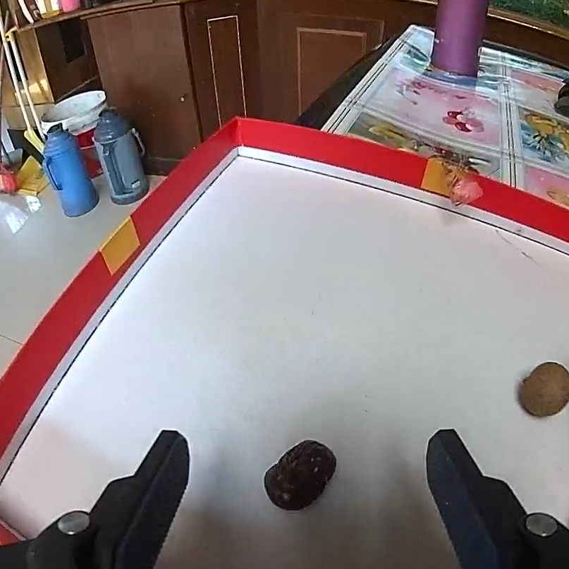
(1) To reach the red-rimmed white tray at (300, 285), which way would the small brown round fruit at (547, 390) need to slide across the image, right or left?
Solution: Left
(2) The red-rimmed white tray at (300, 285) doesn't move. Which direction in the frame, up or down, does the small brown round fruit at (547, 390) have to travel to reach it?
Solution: Up
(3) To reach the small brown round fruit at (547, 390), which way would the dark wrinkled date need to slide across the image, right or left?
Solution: Right
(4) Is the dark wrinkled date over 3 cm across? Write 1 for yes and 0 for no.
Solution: 0
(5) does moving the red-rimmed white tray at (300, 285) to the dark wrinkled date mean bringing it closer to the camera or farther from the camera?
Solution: Closer
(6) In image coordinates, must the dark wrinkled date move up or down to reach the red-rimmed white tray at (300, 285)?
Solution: Up
